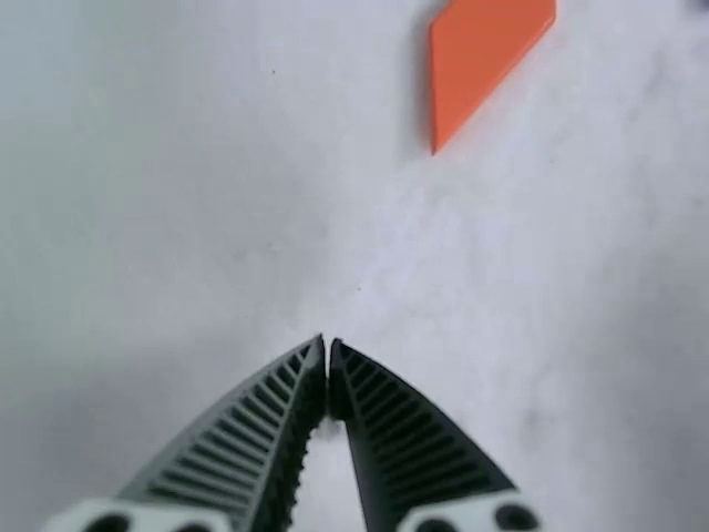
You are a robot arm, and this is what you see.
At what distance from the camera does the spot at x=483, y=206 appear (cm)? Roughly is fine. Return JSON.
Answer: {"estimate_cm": 15}
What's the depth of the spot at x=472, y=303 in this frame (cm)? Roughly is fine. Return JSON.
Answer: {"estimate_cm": 15}
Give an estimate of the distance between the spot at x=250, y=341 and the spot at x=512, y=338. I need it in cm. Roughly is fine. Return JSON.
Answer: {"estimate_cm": 8}
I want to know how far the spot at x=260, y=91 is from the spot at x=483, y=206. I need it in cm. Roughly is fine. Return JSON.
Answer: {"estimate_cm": 7}
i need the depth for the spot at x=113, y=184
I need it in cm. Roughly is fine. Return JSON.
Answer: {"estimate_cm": 15}
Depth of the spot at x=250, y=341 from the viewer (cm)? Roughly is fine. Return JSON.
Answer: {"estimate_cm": 15}
